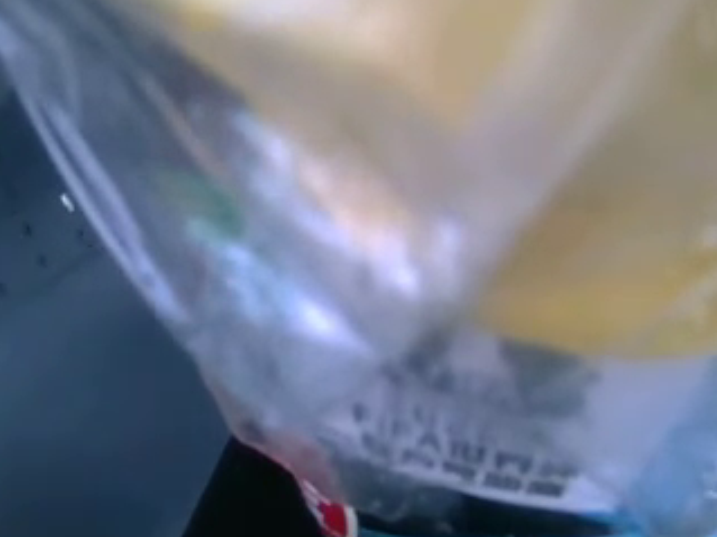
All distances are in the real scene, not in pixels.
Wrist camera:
the spot at pixel column 30, row 410 distance from the spot at pixel column 61, row 295: 7.0 cm
the spot at pixel column 73, row 475 distance from the spot at pixel column 77, row 266: 12.3 cm
the spot at pixel column 43, row 288 distance from the spot at pixel column 126, row 443: 10.7 cm
depth of the spot at pixel column 61, row 295: 39.9 cm
